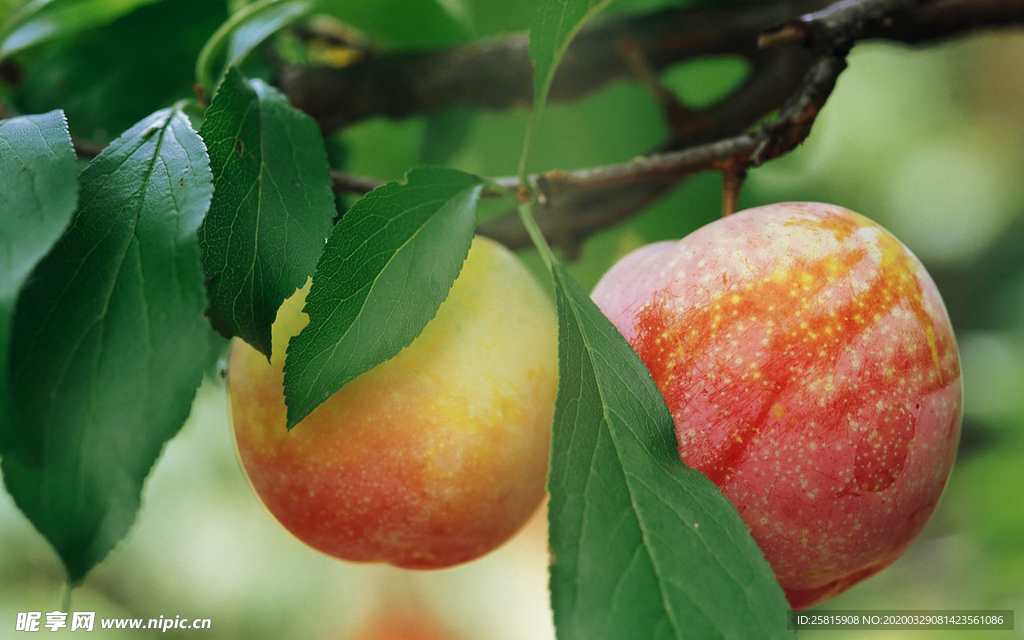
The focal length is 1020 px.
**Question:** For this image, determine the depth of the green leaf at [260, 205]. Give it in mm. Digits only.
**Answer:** 144

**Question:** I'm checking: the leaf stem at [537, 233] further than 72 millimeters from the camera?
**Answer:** yes

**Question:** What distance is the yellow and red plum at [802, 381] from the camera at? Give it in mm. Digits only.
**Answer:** 142

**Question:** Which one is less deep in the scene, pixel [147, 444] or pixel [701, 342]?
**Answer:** pixel [147, 444]

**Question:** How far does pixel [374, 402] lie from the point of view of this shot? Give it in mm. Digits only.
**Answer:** 154

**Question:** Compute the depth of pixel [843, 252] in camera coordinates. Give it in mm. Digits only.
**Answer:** 150

